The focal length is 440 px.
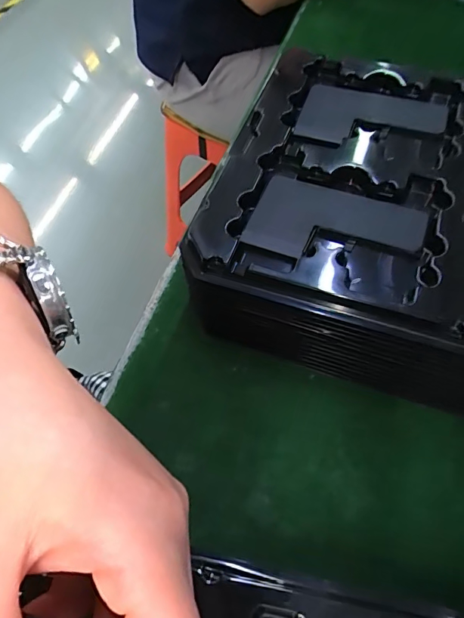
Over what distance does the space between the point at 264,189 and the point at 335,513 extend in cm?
18.8

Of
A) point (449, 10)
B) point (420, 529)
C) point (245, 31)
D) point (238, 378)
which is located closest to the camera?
point (420, 529)

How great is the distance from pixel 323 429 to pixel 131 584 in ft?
0.57

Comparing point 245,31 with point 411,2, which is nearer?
point 411,2

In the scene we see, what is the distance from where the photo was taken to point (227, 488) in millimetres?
246

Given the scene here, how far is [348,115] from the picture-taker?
0.969 ft

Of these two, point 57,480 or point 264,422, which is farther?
point 264,422

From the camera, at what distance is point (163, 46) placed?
74.5cm

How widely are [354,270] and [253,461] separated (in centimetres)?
12.3

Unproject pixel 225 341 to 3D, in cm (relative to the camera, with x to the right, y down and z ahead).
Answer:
(-0.4, 2.2, 29.2)

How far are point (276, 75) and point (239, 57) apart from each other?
0.46 metres

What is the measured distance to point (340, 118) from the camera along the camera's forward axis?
294 millimetres

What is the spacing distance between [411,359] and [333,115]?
172 mm

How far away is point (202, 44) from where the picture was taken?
2.526ft

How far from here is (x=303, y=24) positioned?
0.52 meters

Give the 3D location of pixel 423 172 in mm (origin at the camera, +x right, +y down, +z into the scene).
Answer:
(116, -82, 264)

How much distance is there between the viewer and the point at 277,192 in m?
0.26

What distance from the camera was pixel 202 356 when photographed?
0.29m

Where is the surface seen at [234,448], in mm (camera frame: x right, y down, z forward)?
(2, 82, 256)

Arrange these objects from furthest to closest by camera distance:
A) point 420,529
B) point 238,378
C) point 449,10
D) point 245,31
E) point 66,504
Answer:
point 245,31 > point 449,10 > point 238,378 > point 420,529 > point 66,504

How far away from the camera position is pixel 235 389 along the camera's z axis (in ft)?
0.90

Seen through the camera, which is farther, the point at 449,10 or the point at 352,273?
the point at 449,10

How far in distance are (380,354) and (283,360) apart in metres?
0.07
